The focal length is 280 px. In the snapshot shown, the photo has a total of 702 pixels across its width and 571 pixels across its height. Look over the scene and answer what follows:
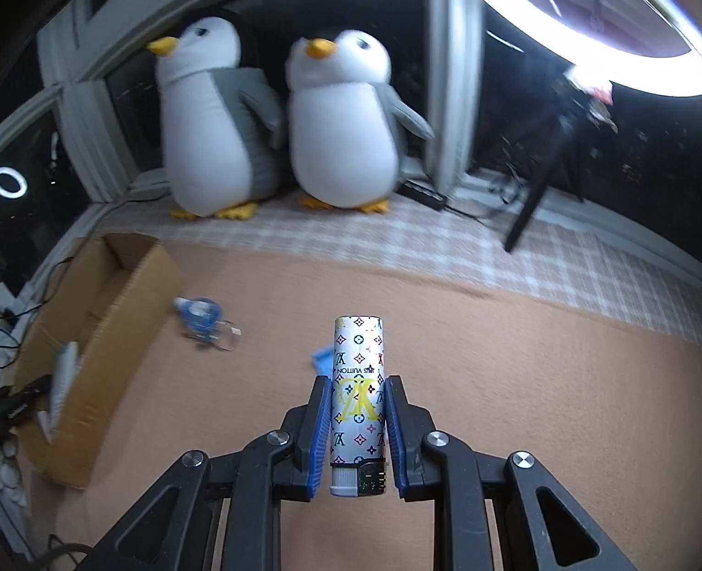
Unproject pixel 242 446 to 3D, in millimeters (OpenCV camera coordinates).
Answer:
(-77, 110, 165)

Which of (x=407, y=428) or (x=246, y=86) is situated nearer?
(x=407, y=428)

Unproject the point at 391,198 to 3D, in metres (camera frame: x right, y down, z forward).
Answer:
(0.050, -0.108, 0.340)

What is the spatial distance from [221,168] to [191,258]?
0.364 feet

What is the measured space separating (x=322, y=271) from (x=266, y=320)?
69mm

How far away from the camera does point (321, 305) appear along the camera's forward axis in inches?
9.40

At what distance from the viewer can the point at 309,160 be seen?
279 millimetres

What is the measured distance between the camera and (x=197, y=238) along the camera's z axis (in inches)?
12.89

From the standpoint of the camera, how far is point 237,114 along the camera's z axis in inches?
10.49

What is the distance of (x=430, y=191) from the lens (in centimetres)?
32.9

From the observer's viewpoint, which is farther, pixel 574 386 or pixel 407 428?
pixel 574 386

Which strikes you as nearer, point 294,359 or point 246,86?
point 294,359

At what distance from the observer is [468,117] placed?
26.7cm

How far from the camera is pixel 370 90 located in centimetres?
22.4

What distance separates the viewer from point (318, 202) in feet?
1.087

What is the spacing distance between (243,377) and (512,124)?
0.375 m

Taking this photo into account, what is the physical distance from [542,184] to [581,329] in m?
0.145

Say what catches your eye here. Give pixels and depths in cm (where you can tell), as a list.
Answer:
- white lighter (357, 359): 12.3 cm
- blue phone stand (319, 359): 20.3 cm
- box (102, 313)
- tripod leg (530, 208): 23.8 cm
